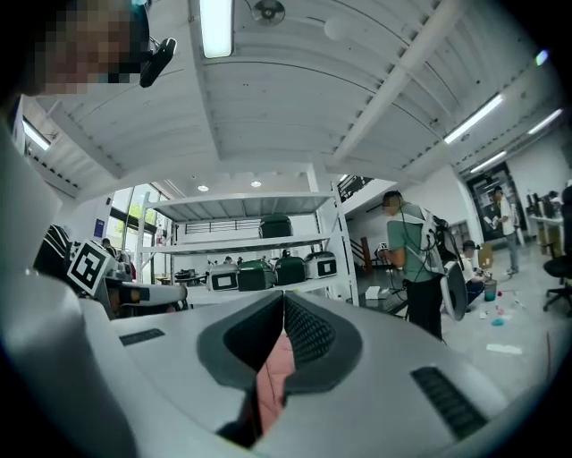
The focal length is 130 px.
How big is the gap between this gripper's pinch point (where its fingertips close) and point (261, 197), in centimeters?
113.4

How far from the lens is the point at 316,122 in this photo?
58.90 inches

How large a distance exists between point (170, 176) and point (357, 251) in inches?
226.42

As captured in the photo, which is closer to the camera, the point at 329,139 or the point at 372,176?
the point at 329,139

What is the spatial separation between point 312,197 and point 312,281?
2.653 feet

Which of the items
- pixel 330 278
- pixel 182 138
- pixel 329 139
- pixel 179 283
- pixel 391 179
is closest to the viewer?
pixel 330 278

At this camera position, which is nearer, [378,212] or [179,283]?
[179,283]

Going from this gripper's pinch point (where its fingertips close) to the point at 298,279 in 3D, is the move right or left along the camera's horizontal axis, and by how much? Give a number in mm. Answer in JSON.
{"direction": "right", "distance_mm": 111}

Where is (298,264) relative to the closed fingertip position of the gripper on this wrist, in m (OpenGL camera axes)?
(0.112, -0.306, -1.133)

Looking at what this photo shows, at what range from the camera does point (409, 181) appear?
106.33 inches

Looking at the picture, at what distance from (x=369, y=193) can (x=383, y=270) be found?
2.659 meters

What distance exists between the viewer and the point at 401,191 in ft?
10.863

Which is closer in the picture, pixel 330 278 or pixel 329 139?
pixel 330 278

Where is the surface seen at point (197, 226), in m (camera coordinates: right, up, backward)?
(-4.507, -0.030, -6.126)

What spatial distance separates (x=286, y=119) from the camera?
4.685 ft

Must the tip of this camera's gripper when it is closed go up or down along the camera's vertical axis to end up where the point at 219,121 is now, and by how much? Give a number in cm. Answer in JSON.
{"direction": "up", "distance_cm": 131.6}

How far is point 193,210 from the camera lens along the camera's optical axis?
1.266 m

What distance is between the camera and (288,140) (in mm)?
1787

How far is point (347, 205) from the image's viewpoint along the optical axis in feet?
15.358

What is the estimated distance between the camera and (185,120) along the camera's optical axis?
43.85 inches

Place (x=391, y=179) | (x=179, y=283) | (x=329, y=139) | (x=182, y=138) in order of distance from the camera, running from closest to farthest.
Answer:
(x=182, y=138)
(x=329, y=139)
(x=179, y=283)
(x=391, y=179)

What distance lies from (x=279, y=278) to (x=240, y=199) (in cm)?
78.9

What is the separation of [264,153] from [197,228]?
6046 mm

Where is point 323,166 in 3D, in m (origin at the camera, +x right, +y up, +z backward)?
(0.568, 0.932, -1.982)

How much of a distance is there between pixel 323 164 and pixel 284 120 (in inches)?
35.75

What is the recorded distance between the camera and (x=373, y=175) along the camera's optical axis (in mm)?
2425

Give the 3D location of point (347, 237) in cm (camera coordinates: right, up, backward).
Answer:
(58.4, -11.0, -124.0)
